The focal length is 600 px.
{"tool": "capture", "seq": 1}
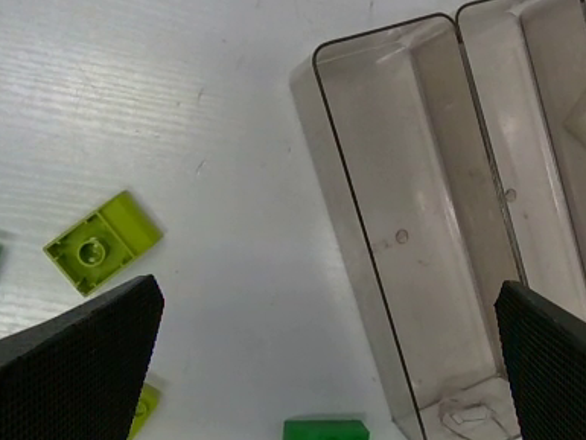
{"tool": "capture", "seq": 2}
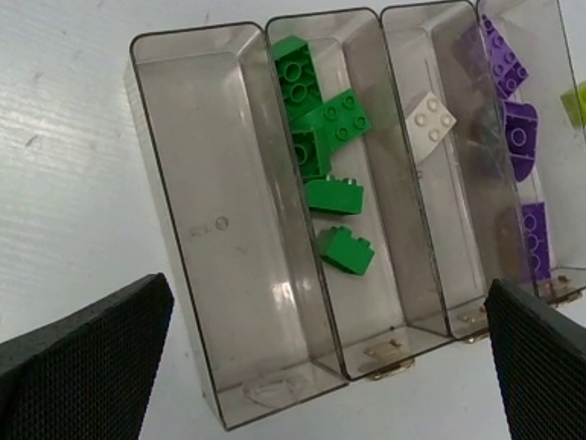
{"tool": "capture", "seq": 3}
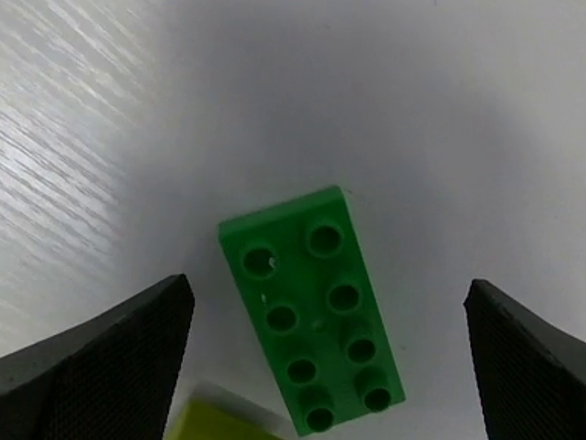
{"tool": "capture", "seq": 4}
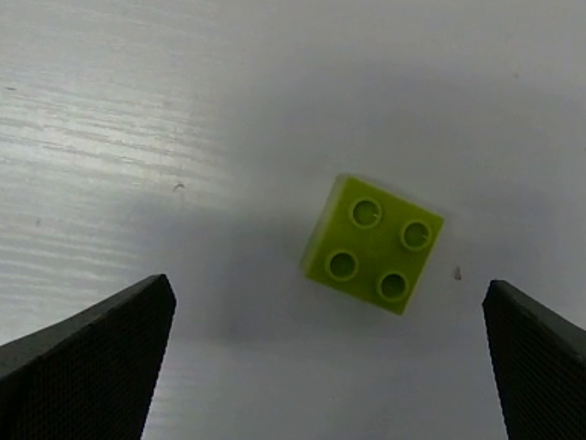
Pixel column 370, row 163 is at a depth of 18.4 centimeters.
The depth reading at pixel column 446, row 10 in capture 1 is 35.5 centimeters.
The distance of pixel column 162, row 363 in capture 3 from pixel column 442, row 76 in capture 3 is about 9.2 centimeters.
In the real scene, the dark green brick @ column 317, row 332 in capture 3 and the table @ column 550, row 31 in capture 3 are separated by 9.3 centimeters, point to point.
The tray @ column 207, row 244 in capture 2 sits 40.1 centimeters from the camera.
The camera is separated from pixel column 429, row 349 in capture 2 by 38.2 centimeters.
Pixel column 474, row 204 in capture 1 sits 33.8 centimeters from the camera.
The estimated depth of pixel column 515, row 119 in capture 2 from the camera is 43.7 centimeters.
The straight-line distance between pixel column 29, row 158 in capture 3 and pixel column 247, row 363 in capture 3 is 7.4 centimeters.
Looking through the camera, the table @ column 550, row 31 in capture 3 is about 13.7 centimeters away.
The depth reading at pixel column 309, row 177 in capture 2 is 39.5 centimeters.
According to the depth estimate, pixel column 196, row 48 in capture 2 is 38.1 centimeters from the camera.
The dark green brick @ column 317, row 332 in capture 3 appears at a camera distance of 15.1 centimeters.
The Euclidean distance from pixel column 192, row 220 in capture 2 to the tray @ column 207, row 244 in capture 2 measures 1.9 centimeters.
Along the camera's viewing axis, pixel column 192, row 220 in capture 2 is 39.8 centimeters out.
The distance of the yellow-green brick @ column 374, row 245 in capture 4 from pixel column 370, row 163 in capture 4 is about 2.8 centimeters.
